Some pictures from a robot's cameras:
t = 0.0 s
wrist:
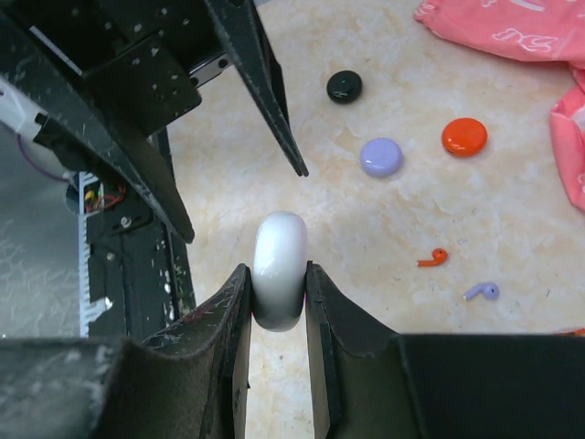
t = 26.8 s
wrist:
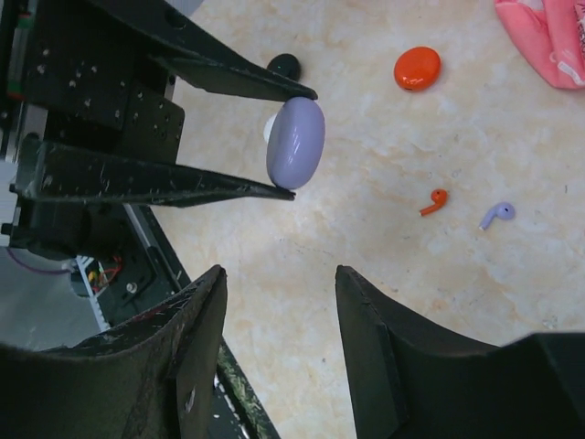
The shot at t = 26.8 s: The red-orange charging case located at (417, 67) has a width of two inches.
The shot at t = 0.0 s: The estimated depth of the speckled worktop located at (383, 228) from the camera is sixteen inches.
